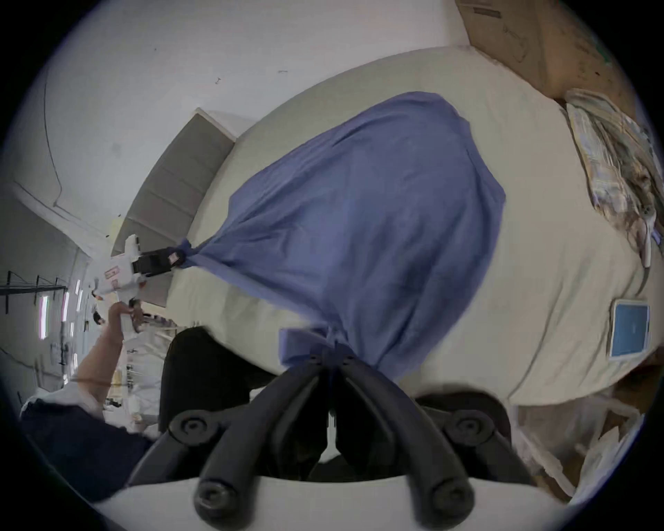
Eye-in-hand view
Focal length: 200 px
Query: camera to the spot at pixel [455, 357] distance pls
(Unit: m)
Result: 0.169 meters
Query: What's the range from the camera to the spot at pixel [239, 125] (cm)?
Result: 98.7 centimeters
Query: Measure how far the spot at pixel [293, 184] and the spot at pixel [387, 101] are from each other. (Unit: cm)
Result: 29.5 centimeters
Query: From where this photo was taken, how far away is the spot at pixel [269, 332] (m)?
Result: 0.298 meters
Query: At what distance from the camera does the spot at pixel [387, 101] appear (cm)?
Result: 33.4 centimeters
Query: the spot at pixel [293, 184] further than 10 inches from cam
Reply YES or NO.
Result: YES
